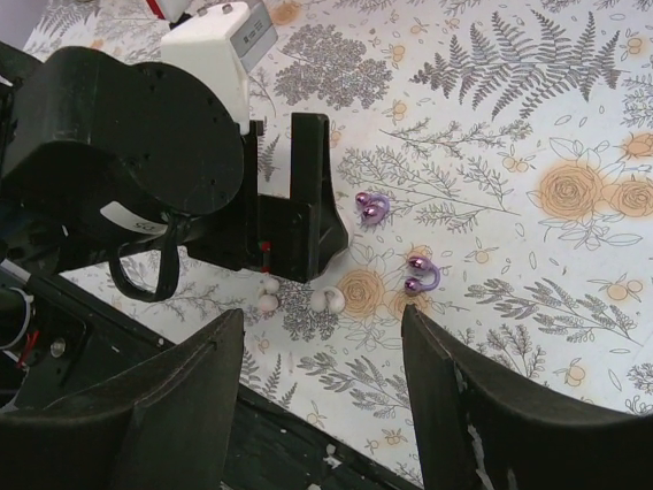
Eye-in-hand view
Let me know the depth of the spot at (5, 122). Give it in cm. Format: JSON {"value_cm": 17.4}
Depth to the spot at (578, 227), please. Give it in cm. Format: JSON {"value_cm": 31.6}
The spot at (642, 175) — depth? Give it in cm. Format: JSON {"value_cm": 31.1}
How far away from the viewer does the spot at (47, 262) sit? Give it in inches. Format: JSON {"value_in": 8.0}
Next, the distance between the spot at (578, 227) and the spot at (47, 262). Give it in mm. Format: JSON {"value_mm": 324}
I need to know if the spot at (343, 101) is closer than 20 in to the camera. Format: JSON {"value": true}
